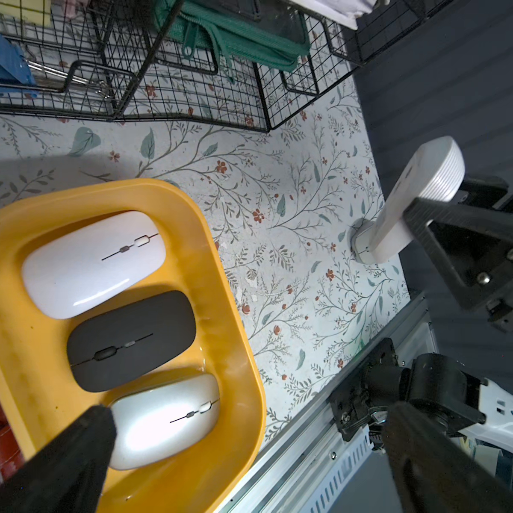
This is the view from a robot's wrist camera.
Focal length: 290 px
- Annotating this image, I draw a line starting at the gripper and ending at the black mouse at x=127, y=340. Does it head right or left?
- Left.
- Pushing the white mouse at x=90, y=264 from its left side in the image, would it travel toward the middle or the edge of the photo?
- The middle.
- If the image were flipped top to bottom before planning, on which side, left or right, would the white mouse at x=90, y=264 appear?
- Left.
